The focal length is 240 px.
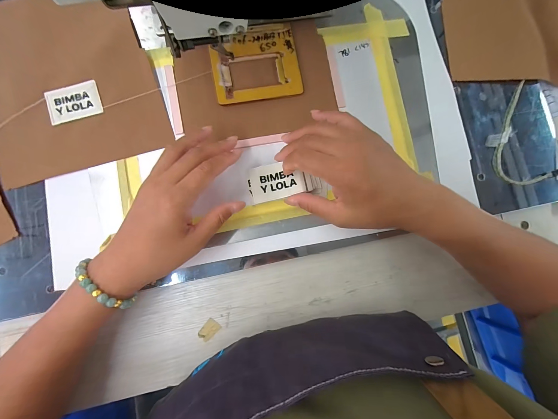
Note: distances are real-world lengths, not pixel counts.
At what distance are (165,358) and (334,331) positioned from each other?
0.20 metres

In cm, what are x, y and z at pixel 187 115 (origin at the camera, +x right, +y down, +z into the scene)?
(-11.0, -11.3, 28.5)

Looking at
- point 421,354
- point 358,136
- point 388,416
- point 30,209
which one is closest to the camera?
point 388,416

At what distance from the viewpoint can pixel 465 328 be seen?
56.4 centimetres

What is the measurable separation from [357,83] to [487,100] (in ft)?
0.58

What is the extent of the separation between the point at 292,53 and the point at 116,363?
424 millimetres

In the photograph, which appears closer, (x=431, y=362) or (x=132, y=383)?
(x=431, y=362)

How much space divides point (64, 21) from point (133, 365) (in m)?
0.43

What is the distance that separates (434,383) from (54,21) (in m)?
0.54

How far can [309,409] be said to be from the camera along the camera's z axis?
16.6 cm

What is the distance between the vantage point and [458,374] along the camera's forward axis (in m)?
0.16

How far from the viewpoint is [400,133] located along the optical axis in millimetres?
304

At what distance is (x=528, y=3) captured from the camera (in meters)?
0.34

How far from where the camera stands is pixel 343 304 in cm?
29.5

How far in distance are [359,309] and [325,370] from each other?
0.487 ft

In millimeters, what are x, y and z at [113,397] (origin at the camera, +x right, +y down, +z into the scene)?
(-183, 207, 262)

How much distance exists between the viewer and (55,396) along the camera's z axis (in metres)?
0.22

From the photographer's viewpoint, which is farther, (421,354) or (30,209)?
(30,209)

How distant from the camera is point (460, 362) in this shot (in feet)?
0.54

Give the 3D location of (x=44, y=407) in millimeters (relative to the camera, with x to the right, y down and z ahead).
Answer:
(-209, 176, 211)

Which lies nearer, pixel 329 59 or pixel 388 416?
pixel 388 416

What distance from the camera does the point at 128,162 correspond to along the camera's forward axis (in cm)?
27.4

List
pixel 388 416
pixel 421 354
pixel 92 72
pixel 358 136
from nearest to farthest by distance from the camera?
1. pixel 388 416
2. pixel 421 354
3. pixel 358 136
4. pixel 92 72
